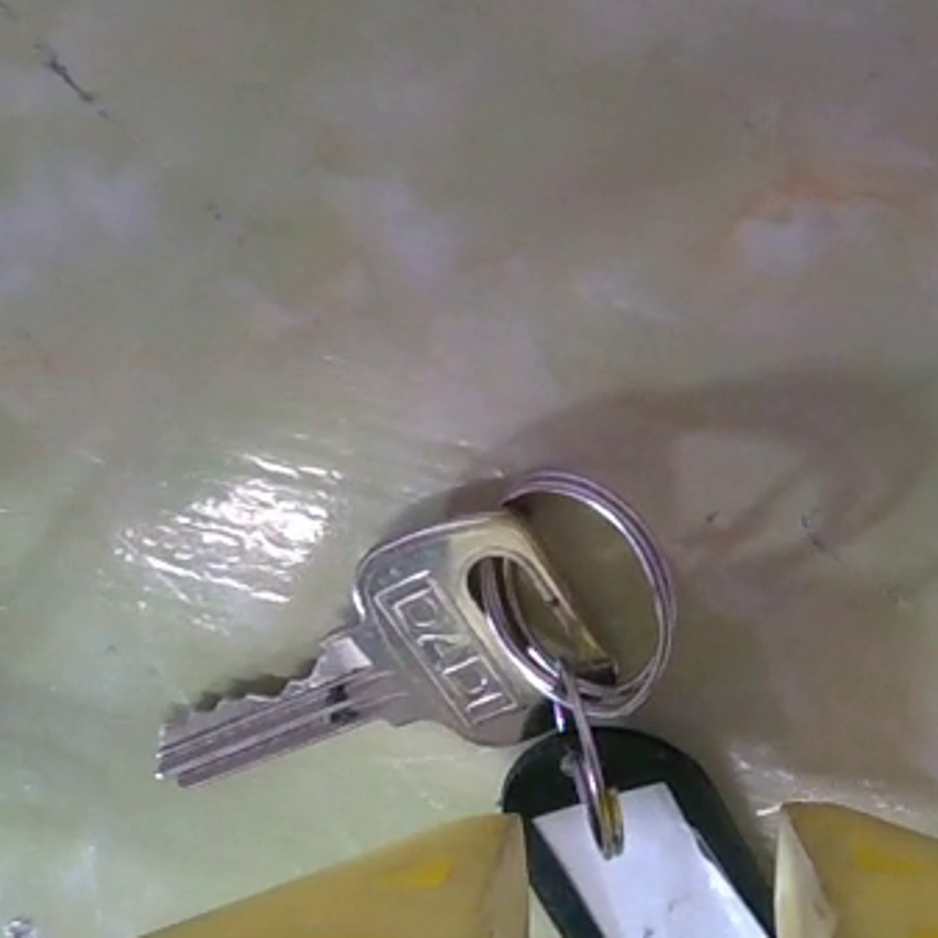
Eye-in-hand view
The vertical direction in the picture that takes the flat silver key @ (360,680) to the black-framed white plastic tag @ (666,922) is down.
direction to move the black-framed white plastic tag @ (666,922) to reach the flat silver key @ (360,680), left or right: left
